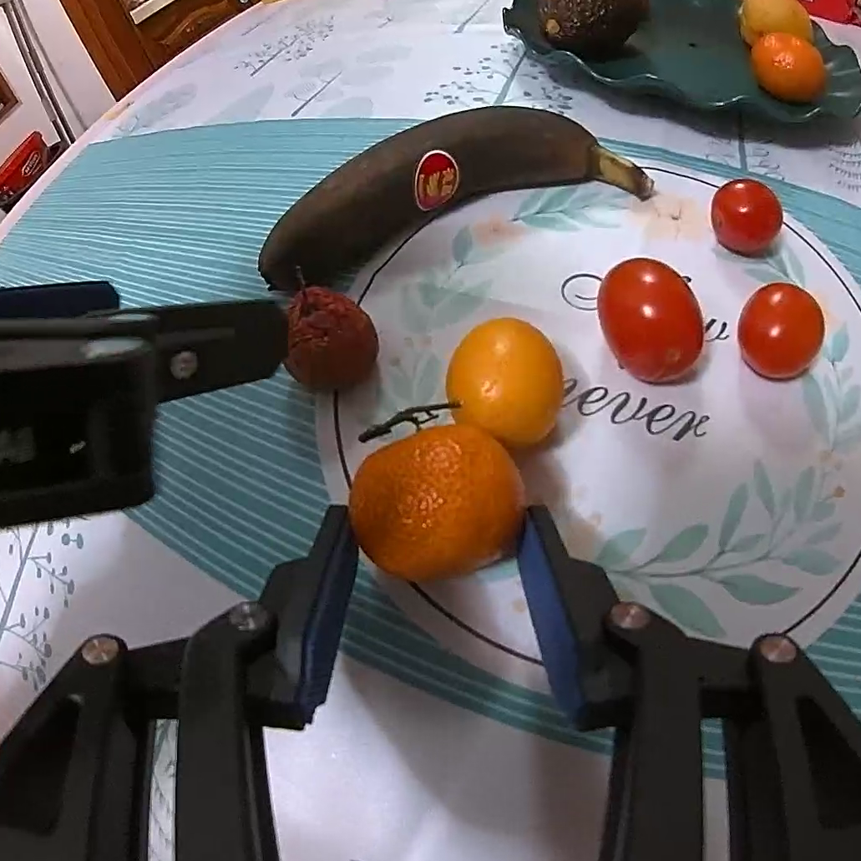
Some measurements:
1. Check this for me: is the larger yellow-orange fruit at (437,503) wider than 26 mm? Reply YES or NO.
YES.
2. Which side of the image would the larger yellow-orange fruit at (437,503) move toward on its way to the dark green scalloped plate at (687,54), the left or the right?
Right.
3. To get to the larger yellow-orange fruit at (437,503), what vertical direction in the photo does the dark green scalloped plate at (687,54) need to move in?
Down.
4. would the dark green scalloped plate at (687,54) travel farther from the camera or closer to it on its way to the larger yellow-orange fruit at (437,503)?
Closer.
